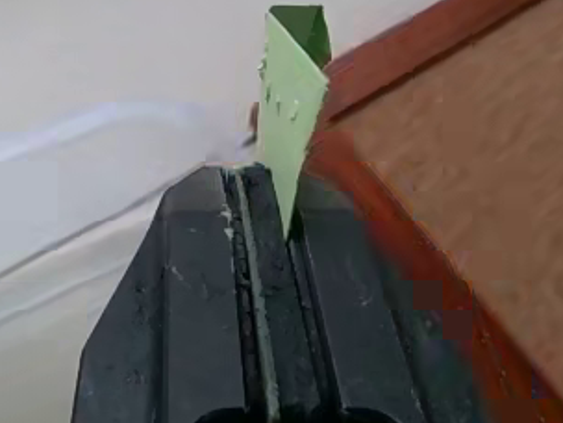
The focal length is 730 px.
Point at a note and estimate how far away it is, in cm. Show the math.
Pixel: (287, 104)
Opposite edges: (283, 230), (299, 6)
Apparent span = sqrt((299 - 283)^2 + (230 - 6)^2) = 225 px
Actual span ≈ 2.5 cm
Distance from the camera = focal length * actual span / apparent span = 730 * 2.5 / 225 = 8.1 cm
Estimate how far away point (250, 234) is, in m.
0.075
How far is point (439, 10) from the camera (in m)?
0.262
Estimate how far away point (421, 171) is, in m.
0.233
